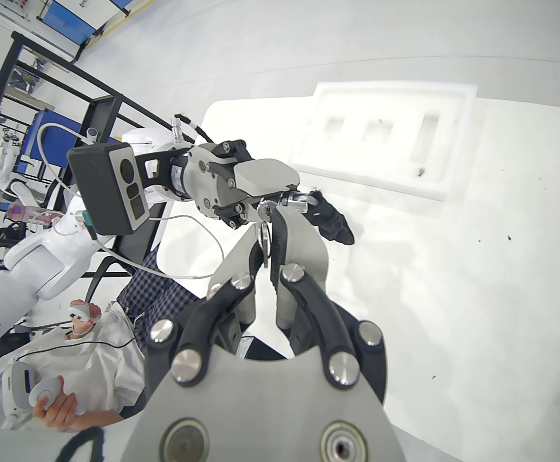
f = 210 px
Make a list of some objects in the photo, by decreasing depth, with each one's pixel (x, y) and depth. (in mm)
- blue box: [56, 141]; 1441 mm
- white foam tray: [404, 137]; 378 mm

